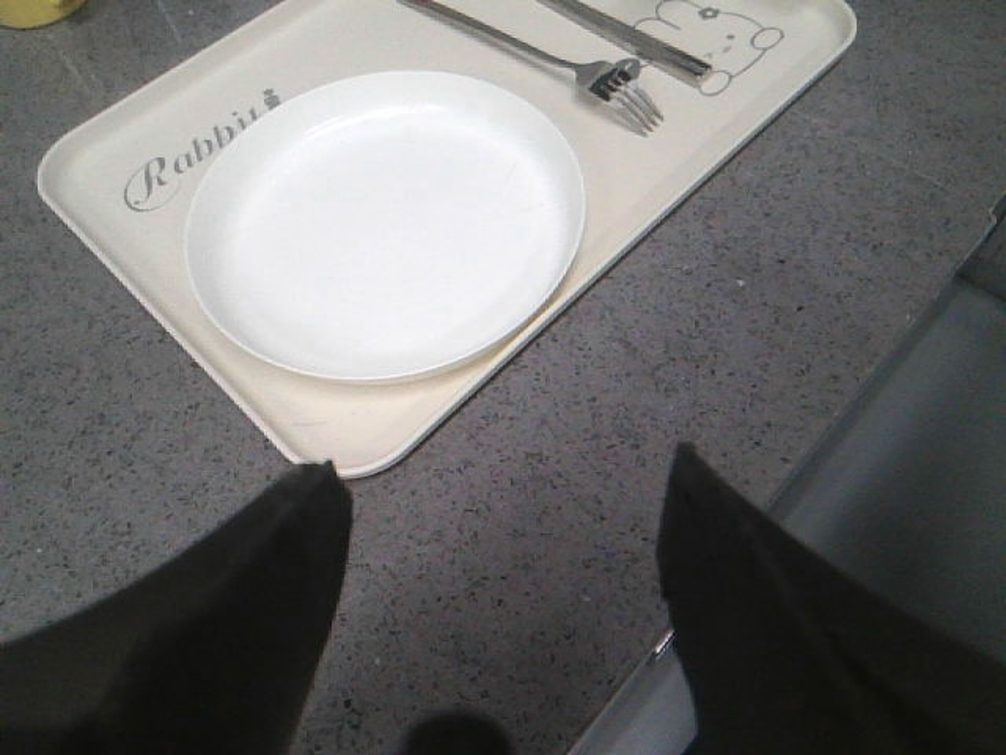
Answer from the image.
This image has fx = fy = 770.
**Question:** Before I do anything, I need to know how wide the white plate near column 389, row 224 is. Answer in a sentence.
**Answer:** From the image, the width of the white plate near column 389, row 224 is estimated at 182 millimetres.

